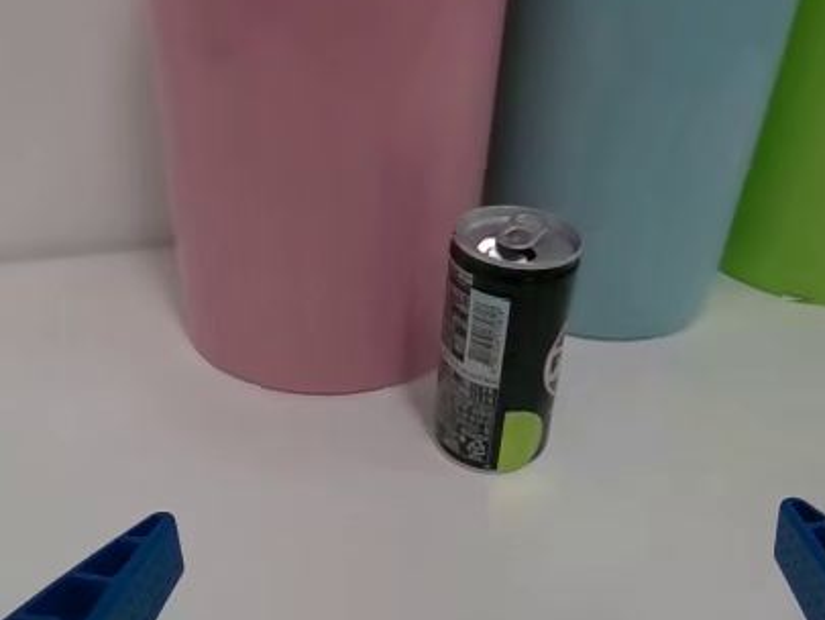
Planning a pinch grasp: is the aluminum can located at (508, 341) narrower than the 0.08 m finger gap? yes
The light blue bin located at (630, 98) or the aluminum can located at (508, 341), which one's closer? the aluminum can
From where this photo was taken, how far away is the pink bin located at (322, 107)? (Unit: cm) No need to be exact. 31 cm
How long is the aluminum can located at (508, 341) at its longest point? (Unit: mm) 113 mm
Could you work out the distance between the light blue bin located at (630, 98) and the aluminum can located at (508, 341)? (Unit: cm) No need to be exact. 14 cm
